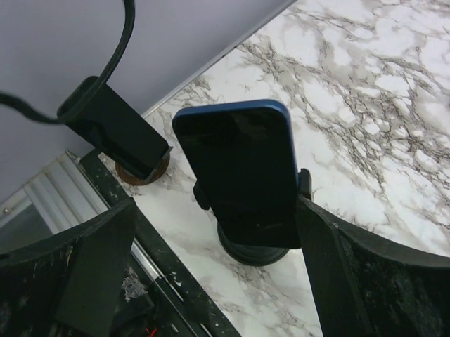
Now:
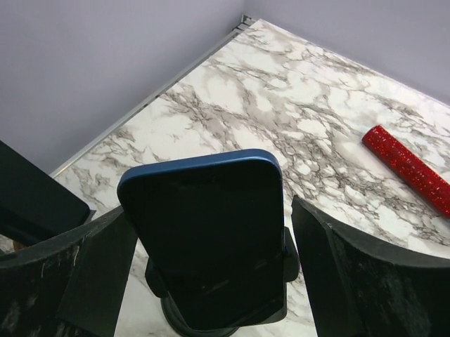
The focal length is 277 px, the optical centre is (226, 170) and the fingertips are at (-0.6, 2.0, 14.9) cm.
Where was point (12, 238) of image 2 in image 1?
[115, 161]
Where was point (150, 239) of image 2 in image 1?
[197, 167]
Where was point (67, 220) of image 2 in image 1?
[152, 152]
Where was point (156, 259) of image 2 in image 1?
[201, 182]
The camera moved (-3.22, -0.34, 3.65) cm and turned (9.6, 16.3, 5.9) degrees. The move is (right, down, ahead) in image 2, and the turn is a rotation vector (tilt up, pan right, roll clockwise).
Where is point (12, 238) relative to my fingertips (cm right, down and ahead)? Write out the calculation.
Match in image 1: (115, 161)
Lens distortion: small, but the point shifts too little to triangulate reliably
Estimated depth ≈ 27.5 cm
Right of the camera ≈ -21.6 cm
Down from the camera ≈ 6.9 cm
From the fingertips = (right, down, depth) - fingertips = (-21.6, 6.9, 27.5) - (-0.6, 2.0, 14.9) = (-21.0, 4.9, 12.6) cm
Between the fingers? no
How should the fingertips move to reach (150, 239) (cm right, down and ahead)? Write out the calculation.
Match in image 1: (197, 167)
Lens distortion: small
Without the rotation = (197, 167) rotated by (-9.6, -16.3, -5.9) degrees = (114, 223)
Shift in x = 114 - 150 = -36 px
Pixels from centre = 114 - 226 = -112 px
Depth = (focal length * move right - pixels from centre * move ahead) / shift = (277 * (-3.22) - (-112) * 3.65) / (-36) = (-891.94 - (-408.8)) / (-36) = -483.14 / (-36) = 13.4 cm
Right of the camera = (x - centre x) * depth / focal length = (150 - 226) * 13.4 / 277 = -3.7 cm
Down from the camera = (y - centre y) * depth / focal length = (239 - 170) * 13.4 / 277 = 3.3 cm
From the fingertips = (right, down, depth) - fingertips = (-3.7, 3.3, 13.4) - (-0.6, 2.0, 14.9) = (-3.1, 1.3, -1.5) cm
Between the fingers? maybe
